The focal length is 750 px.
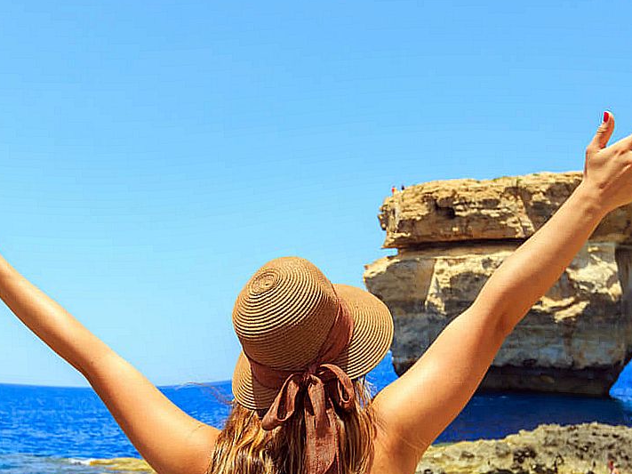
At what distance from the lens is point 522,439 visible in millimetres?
18121

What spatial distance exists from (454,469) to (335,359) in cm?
1645

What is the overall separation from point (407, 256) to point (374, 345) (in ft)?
85.2

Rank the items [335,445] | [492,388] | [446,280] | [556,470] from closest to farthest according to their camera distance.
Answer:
[335,445] < [556,470] < [446,280] < [492,388]

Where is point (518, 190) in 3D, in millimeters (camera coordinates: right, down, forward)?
(6571, -1459, 24867)

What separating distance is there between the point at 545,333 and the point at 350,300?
26.5 metres

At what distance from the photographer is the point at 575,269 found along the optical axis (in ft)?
83.6

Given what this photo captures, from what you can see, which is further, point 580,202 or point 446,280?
point 446,280

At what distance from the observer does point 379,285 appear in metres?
28.2

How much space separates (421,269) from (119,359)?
25.7 metres

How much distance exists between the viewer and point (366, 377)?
65.2 inches

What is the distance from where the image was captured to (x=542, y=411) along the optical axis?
25.7 metres

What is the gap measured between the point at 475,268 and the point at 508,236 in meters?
1.54

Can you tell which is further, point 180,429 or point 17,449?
point 17,449

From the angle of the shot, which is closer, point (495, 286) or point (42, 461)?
point (495, 286)

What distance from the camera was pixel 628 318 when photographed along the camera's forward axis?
26625mm

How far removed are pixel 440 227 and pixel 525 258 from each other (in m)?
25.0

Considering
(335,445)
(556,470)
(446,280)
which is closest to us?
(335,445)

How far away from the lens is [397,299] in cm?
2808

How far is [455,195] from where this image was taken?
84.1 feet

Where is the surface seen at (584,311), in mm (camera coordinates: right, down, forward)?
(9117, 2569, 25738)

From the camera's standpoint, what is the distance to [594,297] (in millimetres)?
25427

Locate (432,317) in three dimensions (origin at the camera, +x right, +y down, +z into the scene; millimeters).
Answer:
(4154, 2882, 26871)
